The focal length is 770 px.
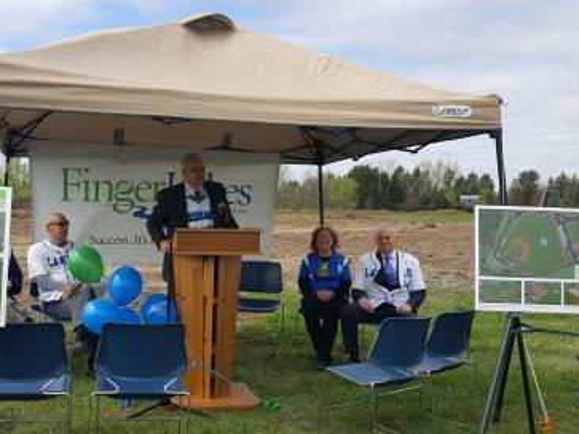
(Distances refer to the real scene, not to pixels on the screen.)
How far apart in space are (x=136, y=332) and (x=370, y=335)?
4.38 meters

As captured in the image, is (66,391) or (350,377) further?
(350,377)

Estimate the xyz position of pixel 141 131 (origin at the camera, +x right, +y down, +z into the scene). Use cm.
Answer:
(-142, -82, 731)

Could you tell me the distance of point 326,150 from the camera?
839 centimetres

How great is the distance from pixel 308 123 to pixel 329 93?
39 cm

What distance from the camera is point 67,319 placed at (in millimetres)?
6107

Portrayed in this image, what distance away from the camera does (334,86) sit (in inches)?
202

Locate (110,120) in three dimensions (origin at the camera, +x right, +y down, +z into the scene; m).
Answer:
(-1.64, -0.89, 7.00)

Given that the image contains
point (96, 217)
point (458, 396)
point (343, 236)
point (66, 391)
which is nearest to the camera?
point (66, 391)

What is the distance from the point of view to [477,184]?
53655mm

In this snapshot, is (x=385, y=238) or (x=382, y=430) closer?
(x=382, y=430)

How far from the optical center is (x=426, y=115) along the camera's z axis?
16.1 feet

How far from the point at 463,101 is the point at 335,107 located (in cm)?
83

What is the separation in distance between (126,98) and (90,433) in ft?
6.33

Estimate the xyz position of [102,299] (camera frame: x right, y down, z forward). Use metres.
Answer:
(-1.38, 0.61, 5.62)

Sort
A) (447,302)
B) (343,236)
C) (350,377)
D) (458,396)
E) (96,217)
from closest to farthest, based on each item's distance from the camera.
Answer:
1. (350,377)
2. (458,396)
3. (96,217)
4. (447,302)
5. (343,236)

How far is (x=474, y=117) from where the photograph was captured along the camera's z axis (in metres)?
4.98

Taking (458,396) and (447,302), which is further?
(447,302)

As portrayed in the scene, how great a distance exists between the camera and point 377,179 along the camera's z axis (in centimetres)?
4666

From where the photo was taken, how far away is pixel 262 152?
804 centimetres

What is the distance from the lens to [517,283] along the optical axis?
434 centimetres

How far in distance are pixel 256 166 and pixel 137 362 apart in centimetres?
422

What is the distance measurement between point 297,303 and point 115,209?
11.8 feet
